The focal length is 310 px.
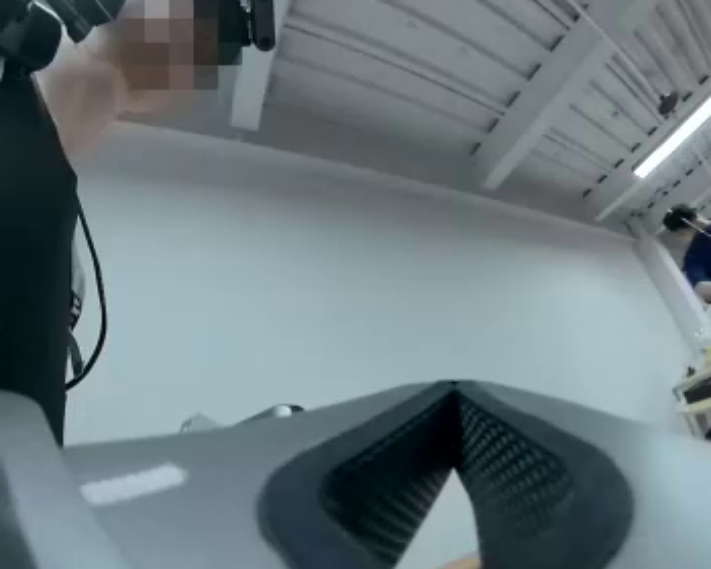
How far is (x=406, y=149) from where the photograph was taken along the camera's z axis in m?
2.072

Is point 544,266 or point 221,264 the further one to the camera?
point 544,266

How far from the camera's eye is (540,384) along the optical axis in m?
1.564

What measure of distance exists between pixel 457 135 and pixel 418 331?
152.1 cm

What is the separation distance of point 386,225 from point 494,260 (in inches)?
31.83

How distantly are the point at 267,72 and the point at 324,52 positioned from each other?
0.439 metres

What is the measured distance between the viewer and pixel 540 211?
2.331 m

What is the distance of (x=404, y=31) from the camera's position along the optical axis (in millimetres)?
1386

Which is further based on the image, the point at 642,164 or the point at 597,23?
the point at 642,164

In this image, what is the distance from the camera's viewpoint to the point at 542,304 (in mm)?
1899

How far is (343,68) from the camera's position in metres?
1.603

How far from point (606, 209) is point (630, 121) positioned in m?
1.049

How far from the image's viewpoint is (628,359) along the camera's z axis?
1.901 m

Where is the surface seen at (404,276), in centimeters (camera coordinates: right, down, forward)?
(26.1, -4.1, 167.7)

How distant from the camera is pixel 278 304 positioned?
4.579 feet

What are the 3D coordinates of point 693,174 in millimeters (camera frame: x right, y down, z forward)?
(4454, -1361, 2346)

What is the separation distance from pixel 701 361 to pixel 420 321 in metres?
3.380

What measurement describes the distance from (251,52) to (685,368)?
15.149 ft

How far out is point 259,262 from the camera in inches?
57.59

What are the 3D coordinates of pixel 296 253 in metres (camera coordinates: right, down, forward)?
(-0.288, -0.144, 1.543)
